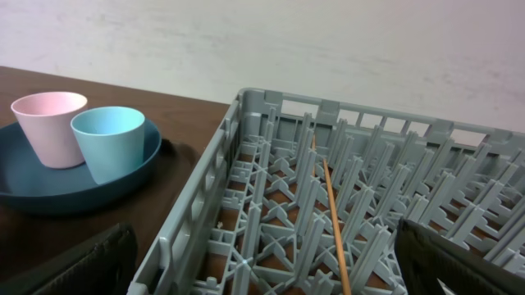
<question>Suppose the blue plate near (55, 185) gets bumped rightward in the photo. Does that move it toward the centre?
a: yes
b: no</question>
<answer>a</answer>
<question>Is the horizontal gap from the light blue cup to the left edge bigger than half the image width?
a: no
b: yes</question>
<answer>a</answer>
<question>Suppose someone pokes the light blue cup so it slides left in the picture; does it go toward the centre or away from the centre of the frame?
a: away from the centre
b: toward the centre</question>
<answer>a</answer>
